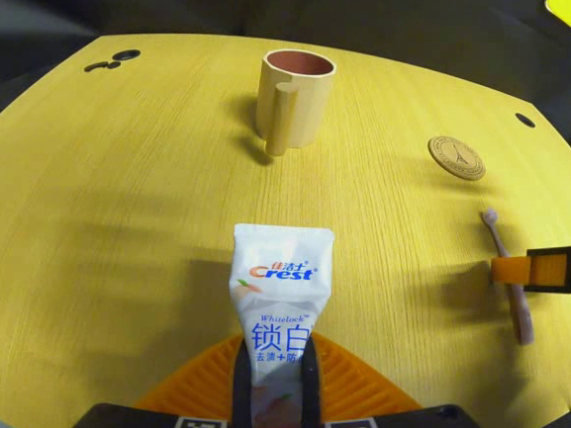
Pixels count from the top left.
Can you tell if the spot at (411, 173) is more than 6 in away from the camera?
Yes.

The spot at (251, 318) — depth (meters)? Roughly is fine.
0.12 m.

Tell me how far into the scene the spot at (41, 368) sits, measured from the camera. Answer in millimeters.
151 mm.

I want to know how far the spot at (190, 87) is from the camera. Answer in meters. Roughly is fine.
0.40 m.

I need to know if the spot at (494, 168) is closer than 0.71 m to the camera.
Yes.

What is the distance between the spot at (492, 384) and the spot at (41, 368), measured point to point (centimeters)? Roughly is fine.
36 cm.

